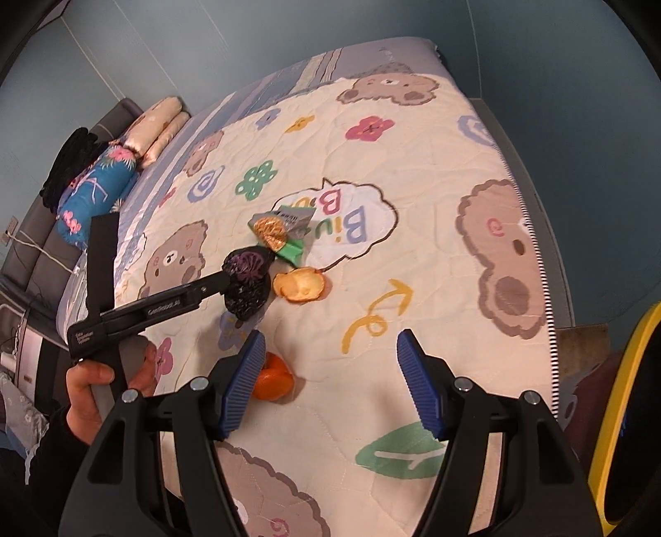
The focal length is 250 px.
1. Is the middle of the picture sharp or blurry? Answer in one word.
Sharp
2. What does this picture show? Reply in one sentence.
A hand holds a black device over a bed with a cartoon-patterned cover, where a few small items lie in front of a gripper with blue ridged fingertips.
3. what is distance of the orange peel at (x=300, y=284) to the camera
Approx. 10.9 in.
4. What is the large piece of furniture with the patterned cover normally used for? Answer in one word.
Sleeping
